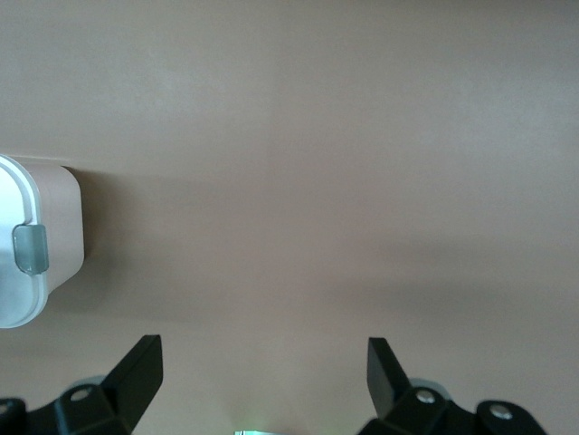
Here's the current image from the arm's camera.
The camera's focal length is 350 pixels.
Along the tool's up/down axis, how far is the lid from the gripper's pointing line (centimetres)? Up 1.2 centimetres
Tell me the sideways distance I'd have to cover to line up with the lid. Give it in centimetres. Left 32.7 centimetres
How far must I push the gripper forward so the fingertips line up with the lid (centimetres)? 28.2 centimetres
